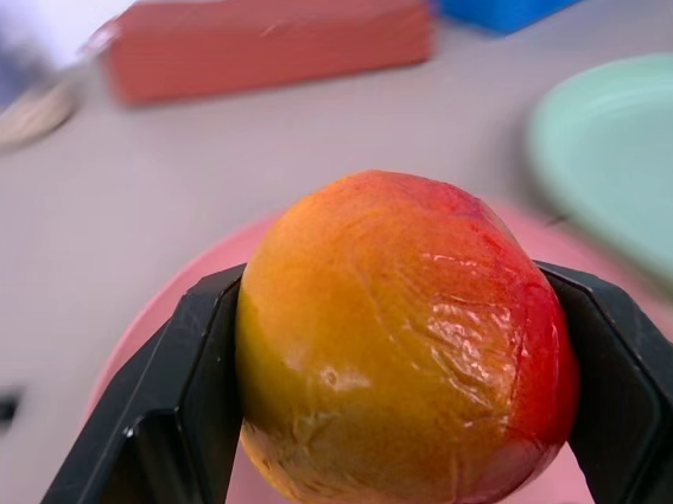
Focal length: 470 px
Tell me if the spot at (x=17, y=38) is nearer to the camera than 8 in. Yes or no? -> no
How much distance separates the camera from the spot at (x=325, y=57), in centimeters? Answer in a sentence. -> The spot at (x=325, y=57) has a depth from the camera of 33.7 cm.
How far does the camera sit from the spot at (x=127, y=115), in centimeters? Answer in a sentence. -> The spot at (x=127, y=115) has a depth from the camera of 36.8 cm.
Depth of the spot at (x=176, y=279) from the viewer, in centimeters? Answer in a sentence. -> In camera coordinates, the spot at (x=176, y=279) has a depth of 19.1 cm.
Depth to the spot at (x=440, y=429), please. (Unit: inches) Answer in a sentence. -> The camera is separated from the spot at (x=440, y=429) by 2.5 in.
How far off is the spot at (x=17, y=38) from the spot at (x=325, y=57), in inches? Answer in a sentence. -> The segment joining the spot at (x=325, y=57) and the spot at (x=17, y=38) has a length of 8.4 in.
